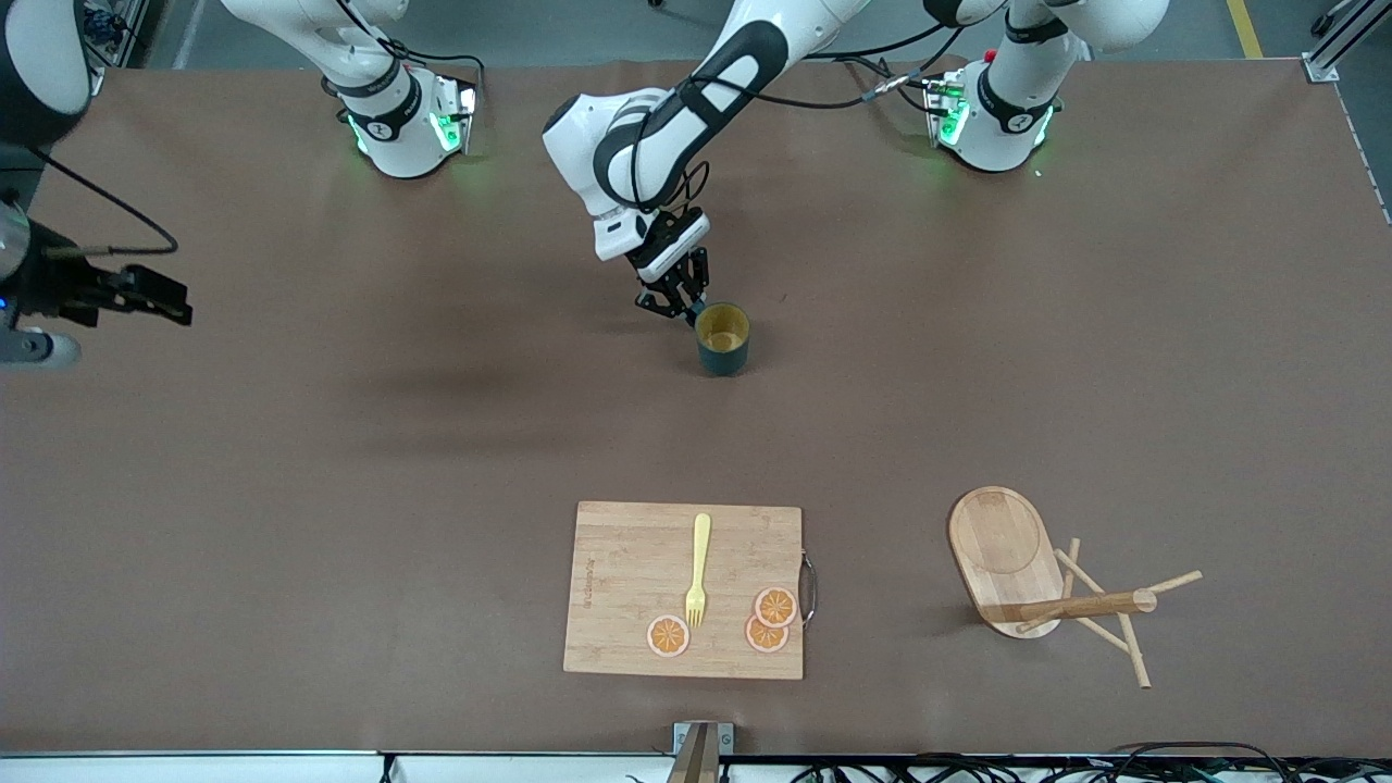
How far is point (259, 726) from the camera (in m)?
0.979
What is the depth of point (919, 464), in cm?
108.8
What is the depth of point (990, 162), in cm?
125.4
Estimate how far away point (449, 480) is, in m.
1.097
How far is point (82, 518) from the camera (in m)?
1.078
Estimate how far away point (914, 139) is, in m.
1.308
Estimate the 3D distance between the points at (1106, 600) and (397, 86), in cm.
122.4
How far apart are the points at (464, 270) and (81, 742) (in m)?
0.850
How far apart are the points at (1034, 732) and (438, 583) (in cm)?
84.9
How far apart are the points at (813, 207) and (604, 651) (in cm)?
80.5
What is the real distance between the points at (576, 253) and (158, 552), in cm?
77.8
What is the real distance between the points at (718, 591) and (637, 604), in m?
0.115
